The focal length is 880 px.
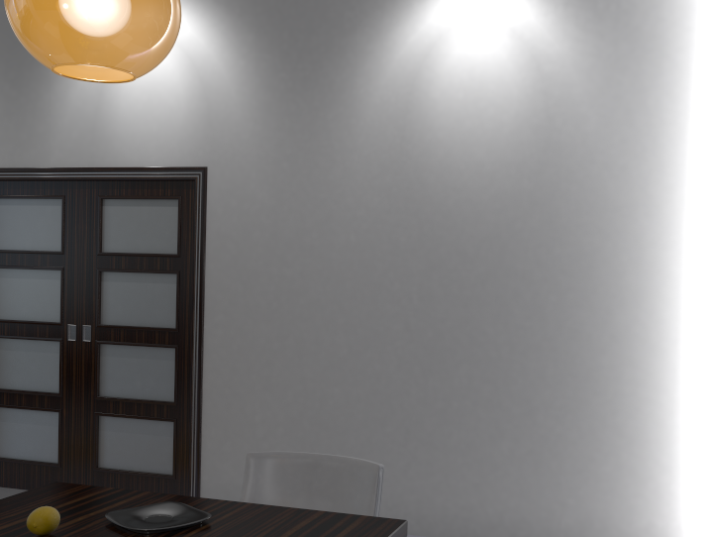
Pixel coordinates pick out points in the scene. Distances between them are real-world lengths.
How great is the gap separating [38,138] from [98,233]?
0.74 metres

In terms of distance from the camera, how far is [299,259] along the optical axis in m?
5.11

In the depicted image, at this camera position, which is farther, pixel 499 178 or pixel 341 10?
pixel 341 10

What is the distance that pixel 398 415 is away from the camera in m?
4.89

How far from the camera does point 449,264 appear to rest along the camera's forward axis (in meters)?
4.81

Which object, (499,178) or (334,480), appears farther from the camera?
(499,178)

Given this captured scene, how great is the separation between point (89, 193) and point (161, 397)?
135 centimetres

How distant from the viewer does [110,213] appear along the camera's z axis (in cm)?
558

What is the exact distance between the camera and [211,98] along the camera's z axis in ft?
17.4

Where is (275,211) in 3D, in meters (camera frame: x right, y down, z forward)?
(-0.47, -0.33, 5.16)

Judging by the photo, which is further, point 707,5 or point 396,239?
point 396,239

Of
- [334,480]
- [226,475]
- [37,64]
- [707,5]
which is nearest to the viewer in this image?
[334,480]

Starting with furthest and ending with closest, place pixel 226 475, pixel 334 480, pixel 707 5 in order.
pixel 226 475
pixel 707 5
pixel 334 480

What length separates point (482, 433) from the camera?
4.72 m

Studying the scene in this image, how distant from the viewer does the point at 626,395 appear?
4.47 m

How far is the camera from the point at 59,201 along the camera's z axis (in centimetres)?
571

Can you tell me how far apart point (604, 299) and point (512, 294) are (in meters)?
0.49

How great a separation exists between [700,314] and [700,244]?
36 cm

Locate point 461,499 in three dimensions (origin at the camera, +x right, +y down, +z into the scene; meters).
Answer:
(0.57, 1.27, 4.76)

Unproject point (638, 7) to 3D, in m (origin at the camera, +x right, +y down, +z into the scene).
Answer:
(1.44, -1.34, 4.50)

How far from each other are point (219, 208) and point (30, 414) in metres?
1.89

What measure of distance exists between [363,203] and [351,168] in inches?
8.3

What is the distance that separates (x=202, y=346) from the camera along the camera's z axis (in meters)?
5.30
